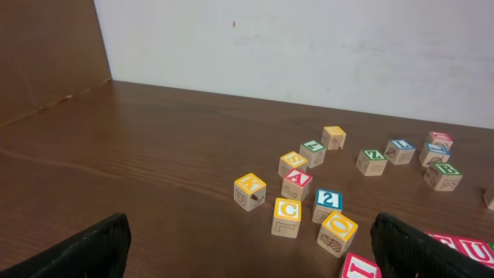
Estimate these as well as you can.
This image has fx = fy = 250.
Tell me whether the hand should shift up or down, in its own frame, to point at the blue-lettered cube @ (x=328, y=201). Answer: Down
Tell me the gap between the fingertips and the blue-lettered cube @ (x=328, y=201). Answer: Approximately 22.1 centimetres
